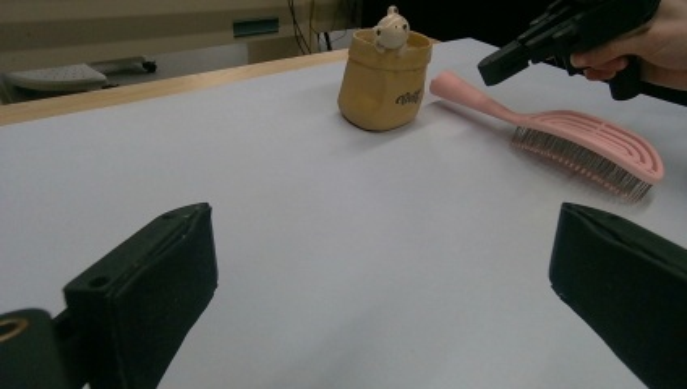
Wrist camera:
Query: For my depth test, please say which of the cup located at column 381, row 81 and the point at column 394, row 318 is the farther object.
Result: The cup located at column 381, row 81.
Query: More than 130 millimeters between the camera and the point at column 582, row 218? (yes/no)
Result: No.
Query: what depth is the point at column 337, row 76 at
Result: ~45 centimeters.
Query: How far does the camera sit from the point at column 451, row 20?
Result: ~134 centimeters.
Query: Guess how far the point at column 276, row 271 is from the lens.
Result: ~20 centimeters.
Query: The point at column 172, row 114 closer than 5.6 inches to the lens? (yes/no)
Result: No.
